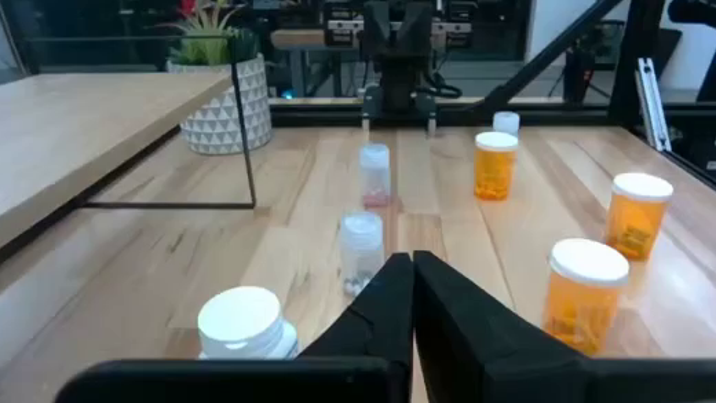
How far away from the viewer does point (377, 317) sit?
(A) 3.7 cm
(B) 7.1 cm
B
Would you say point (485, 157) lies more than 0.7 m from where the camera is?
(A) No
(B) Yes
A
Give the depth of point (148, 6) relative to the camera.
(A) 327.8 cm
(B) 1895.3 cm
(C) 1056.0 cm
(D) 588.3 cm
A
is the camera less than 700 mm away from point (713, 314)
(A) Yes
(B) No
A
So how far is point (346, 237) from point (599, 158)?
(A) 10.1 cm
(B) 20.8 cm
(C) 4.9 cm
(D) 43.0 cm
D
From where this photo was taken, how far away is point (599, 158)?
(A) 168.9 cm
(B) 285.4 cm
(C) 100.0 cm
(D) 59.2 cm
D
